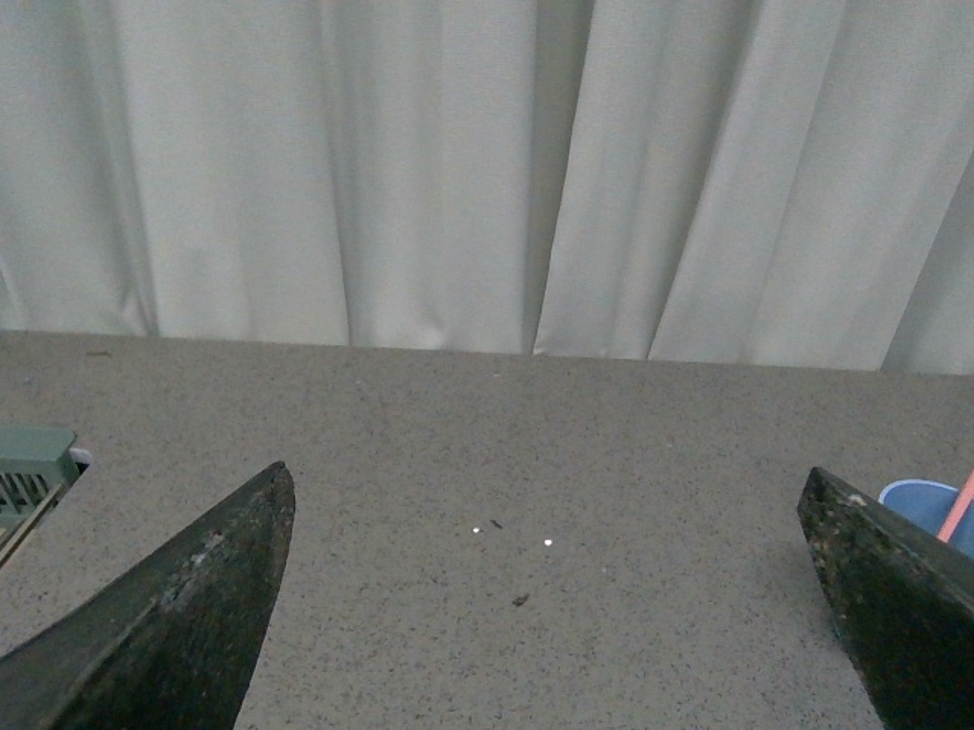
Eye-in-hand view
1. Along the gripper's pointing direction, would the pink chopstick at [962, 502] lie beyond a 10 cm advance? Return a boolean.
true
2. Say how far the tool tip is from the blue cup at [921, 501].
14.9 in
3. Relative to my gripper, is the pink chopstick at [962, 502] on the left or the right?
right
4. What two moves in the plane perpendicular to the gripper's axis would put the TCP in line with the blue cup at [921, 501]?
right by 10.2 in, then down by 7.4 in
